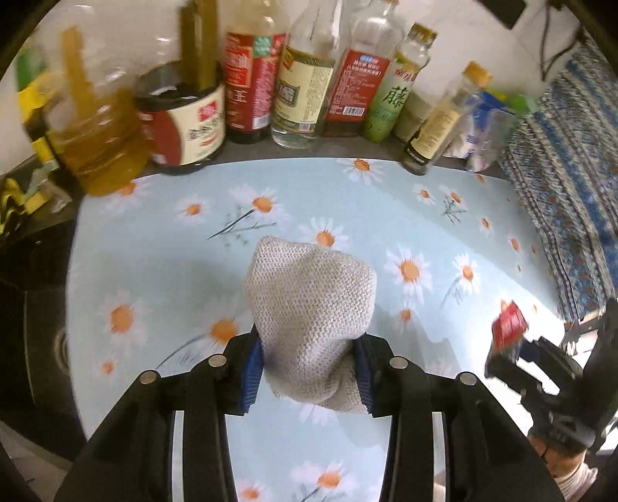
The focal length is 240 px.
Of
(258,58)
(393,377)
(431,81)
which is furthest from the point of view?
(431,81)

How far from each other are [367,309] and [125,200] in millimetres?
282

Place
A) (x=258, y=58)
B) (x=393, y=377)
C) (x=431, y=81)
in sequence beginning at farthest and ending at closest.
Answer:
1. (x=431, y=81)
2. (x=258, y=58)
3. (x=393, y=377)

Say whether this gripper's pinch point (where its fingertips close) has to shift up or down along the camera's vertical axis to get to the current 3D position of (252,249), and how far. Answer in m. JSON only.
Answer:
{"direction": "up", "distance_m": 0.043}

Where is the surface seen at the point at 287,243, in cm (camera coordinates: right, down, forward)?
(-1.0, -0.7, 10.7)

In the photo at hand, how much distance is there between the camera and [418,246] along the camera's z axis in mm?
274

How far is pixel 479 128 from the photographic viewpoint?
1.015ft

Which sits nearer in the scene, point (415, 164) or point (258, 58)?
point (258, 58)

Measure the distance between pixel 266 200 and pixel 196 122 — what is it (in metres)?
0.12

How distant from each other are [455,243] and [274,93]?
12.11 inches

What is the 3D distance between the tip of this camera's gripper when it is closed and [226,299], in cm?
10.4

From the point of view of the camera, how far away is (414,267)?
10.25 inches

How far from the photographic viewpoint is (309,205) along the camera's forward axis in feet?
0.85

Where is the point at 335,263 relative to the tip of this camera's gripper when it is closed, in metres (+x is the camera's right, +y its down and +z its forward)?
(0.011, -0.032, -0.031)

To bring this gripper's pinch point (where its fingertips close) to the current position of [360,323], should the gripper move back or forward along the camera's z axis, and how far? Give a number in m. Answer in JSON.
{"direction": "back", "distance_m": 0.039}

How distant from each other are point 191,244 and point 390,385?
0.694 feet

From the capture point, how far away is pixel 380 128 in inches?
12.17

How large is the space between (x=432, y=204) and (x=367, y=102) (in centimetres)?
17.1

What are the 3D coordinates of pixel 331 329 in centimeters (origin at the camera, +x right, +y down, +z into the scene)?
(0.8, 2.7, 8.8)

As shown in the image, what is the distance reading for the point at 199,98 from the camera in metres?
0.17

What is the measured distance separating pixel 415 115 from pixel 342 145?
0.13m

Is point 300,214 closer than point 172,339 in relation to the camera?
No

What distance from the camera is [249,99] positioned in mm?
212

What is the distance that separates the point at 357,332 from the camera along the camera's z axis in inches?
3.64

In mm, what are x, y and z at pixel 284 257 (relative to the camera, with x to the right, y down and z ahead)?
(-11, 0, 103)

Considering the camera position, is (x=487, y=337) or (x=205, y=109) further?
(x=487, y=337)

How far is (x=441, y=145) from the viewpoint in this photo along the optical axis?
268 mm
